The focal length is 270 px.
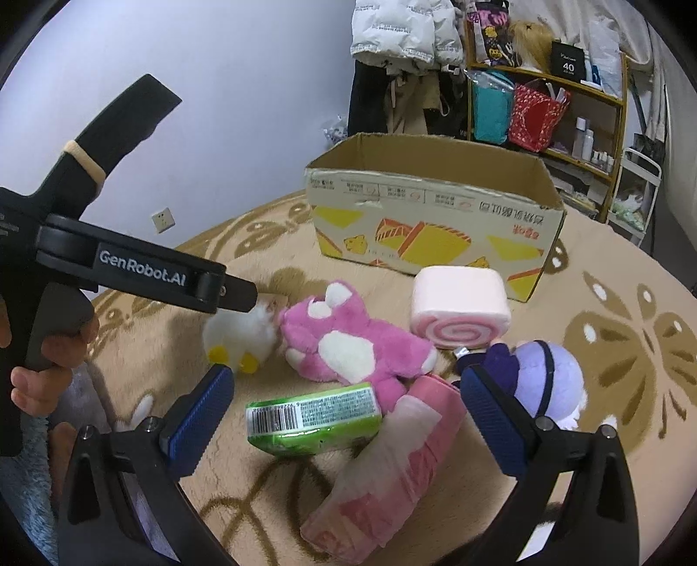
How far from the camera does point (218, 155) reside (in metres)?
0.938

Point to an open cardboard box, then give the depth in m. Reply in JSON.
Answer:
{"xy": [436, 227], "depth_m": 0.221}

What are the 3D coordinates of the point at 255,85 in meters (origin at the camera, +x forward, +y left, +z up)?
(0.849, 0.389, 0.864)

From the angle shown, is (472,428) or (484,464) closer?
(484,464)

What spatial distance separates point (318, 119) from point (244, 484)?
1.352 metres

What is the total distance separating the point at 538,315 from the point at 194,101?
1.228 meters

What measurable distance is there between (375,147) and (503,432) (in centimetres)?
35.1

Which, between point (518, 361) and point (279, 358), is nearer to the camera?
point (518, 361)

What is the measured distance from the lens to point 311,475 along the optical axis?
147mm

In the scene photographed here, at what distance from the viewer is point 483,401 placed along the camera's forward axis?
0.083 m

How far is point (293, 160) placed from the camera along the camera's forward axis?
1158mm

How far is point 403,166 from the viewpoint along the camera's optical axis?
0.329 meters

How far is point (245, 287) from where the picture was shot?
148 mm

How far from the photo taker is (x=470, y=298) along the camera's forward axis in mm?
184

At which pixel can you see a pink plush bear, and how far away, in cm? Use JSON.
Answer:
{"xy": [353, 344], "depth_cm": 17.9}

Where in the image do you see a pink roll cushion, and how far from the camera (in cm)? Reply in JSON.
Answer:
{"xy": [460, 311], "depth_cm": 17.8}

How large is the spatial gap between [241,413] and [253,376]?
0.113ft

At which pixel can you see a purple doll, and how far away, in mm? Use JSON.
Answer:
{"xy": [545, 383], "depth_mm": 132}

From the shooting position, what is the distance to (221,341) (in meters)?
0.181

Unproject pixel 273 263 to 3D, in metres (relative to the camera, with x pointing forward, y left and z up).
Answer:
(0.315, 0.089, 0.031)

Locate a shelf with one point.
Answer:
(618, 138)

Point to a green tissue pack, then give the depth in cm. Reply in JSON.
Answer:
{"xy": [312, 418], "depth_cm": 13.1}

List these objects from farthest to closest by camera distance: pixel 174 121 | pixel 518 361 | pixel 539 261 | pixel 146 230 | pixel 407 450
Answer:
pixel 146 230 → pixel 174 121 → pixel 539 261 → pixel 518 361 → pixel 407 450
